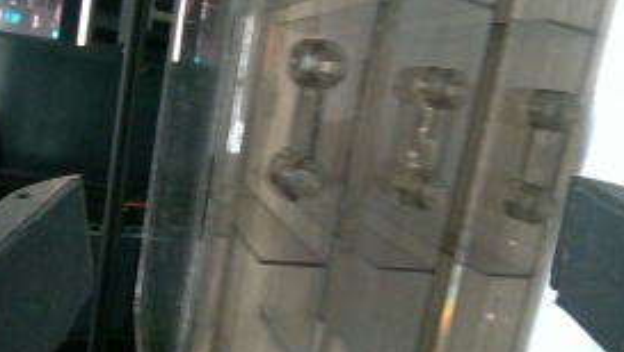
<question>Does point (x=568, y=330) or point (x=120, y=170) sit farther from the camera?
A: point (x=120, y=170)
B: point (x=568, y=330)</question>
<answer>A</answer>
<question>What distance is point (x=556, y=154) from the camera at?
A: 6 centimeters
B: 14 centimeters</question>
<answer>B</answer>
<question>Which is farther away in this picture, point (x=202, y=341) or point (x=85, y=120)?
A: point (x=85, y=120)
B: point (x=202, y=341)</question>
<answer>A</answer>
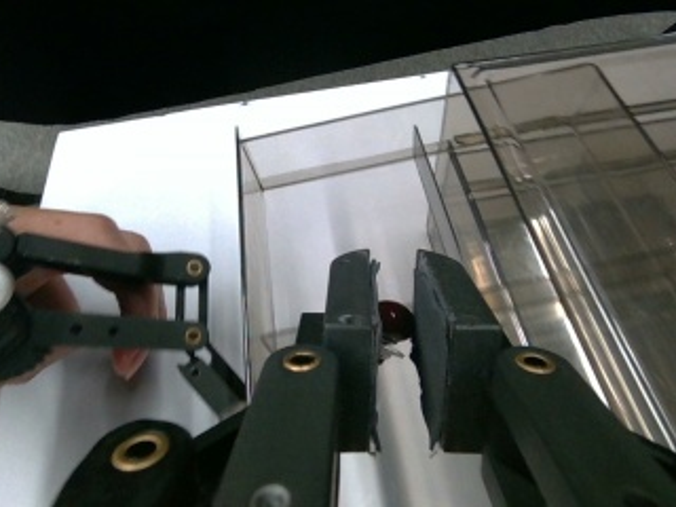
<question>Does point (x=3, y=349) or point (x=628, y=148) sit farther from the camera?
A: point (x=3, y=349)
B: point (x=628, y=148)</question>
<answer>B</answer>
<question>What distance is point (x=127, y=273) from the camera at?
A: 14 centimeters
B: 58 centimeters
C: 28 centimeters
D: 7 centimeters</question>
<answer>A</answer>
<question>Which is farther away in this picture, point (x=22, y=334) or point (x=351, y=324)?
A: point (x=22, y=334)
B: point (x=351, y=324)</question>
<answer>A</answer>
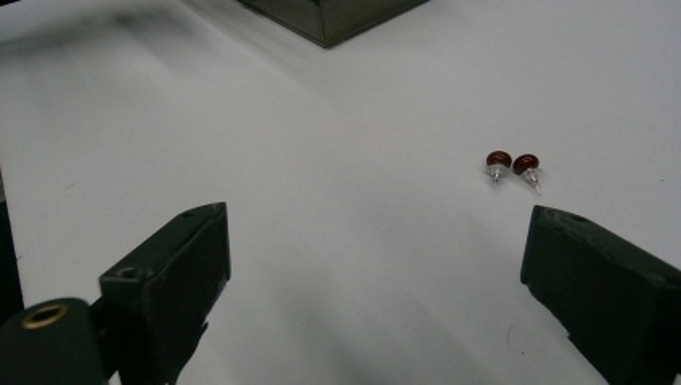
<question>Does point (x=330, y=299) or point (x=272, y=79) sit farther from the camera?
A: point (x=272, y=79)
B: point (x=330, y=299)</question>
<answer>A</answer>
<question>What distance is the earrings located at (x=498, y=161) from the camera at?
A: 17 centimeters
B: 26 centimeters
C: 11 centimeters</question>
<answer>A</answer>
<question>Which is farther away in this picture, point (x=620, y=162) or point (x=640, y=225)?
A: point (x=640, y=225)
B: point (x=620, y=162)</question>
<answer>B</answer>
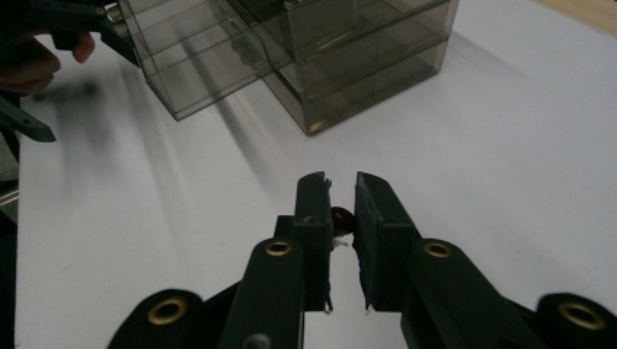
<question>Does the small dark red bead located at (x=341, y=215) or point (x=125, y=303) sit farther from the camera?
A: the small dark red bead located at (x=341, y=215)
B: point (x=125, y=303)</question>
<answer>B</answer>
<question>What distance is point (x=427, y=54) from the camera at?
A: 25 centimeters
B: 44 centimeters
C: 14 centimeters</question>
<answer>A</answer>
<question>Which is farther away in this picture, point (x=131, y=201) or point (x=489, y=233)?
A: point (x=489, y=233)
B: point (x=131, y=201)</question>
<answer>B</answer>
